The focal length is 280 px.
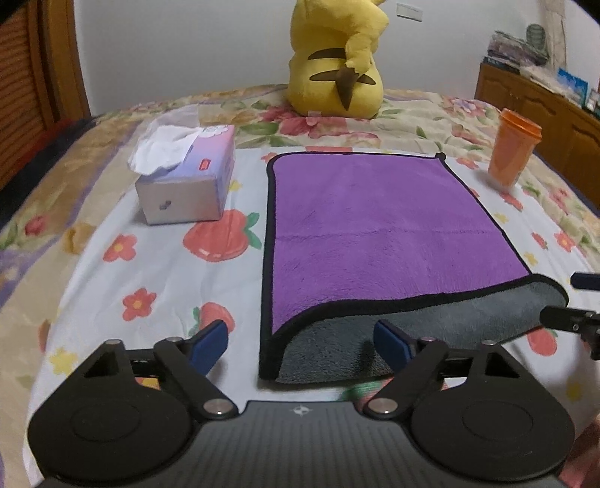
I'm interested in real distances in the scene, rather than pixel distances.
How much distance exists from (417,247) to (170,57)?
1629mm

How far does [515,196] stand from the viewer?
0.374 m

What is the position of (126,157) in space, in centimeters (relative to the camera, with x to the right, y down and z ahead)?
(-33.8, -19.4, 42.8)

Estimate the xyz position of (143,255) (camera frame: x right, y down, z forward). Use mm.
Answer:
(-157, -4, 244)

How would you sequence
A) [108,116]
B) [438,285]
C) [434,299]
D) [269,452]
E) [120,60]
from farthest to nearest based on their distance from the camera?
1. [120,60]
2. [108,116]
3. [438,285]
4. [434,299]
5. [269,452]

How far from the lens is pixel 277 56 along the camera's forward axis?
1.224 metres

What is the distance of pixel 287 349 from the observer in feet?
0.495

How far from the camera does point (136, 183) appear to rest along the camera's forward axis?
0.237m

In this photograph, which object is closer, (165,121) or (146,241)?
(146,241)

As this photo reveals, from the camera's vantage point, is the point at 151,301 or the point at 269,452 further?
the point at 151,301

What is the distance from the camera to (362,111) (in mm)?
566

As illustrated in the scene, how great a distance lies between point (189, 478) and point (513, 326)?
0.828 ft

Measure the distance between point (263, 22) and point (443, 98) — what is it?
3.319ft

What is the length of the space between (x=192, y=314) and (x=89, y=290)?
0.381 ft

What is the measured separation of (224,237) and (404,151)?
1.295ft

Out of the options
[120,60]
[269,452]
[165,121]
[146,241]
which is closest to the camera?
[269,452]

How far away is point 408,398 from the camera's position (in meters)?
0.063

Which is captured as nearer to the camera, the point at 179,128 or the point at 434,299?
the point at 434,299

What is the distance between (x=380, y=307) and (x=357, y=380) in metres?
0.051

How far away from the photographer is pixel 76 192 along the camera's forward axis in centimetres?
33.7

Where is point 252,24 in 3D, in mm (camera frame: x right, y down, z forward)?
(-266, -1239, 1062)

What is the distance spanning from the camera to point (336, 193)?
0.321m

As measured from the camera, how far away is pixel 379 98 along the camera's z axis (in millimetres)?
567
